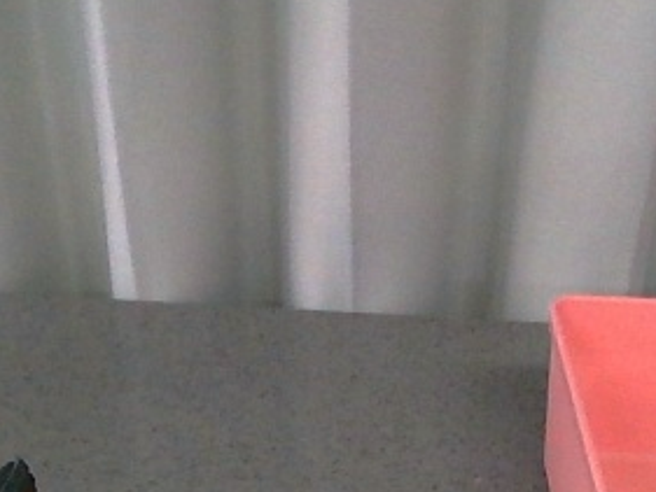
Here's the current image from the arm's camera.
Query: Estimate depth: the point at column 433, row 259. I need it in centimeters. Roughly is fine. Say it as you would aloud.
Result: seventy centimetres
Query: Estimate depth: the point at column 103, row 211. I need it in centimeters. Roughly is fine. Say it as you would aloud.
Result: sixty-nine centimetres
Query: Estimate depth: the point at column 531, row 266. I need it in centimeters. Roughly is fine. Say it as you would aloud.
Result: sixty-eight centimetres
Query: Estimate depth: the point at column 482, row 152. I need it in centimeters. Roughly is fine. Say it as you would aloud.
Result: sixty-seven centimetres
Query: Estimate depth: the point at column 633, row 187. I need it in centimeters. Roughly is fine. Say it as you would aloud.
Result: sixty-three centimetres
Query: Estimate depth: the point at column 615, row 460. I need it in centimeters. Roughly is fine. Say it as you would aloud.
Result: fifty-four centimetres
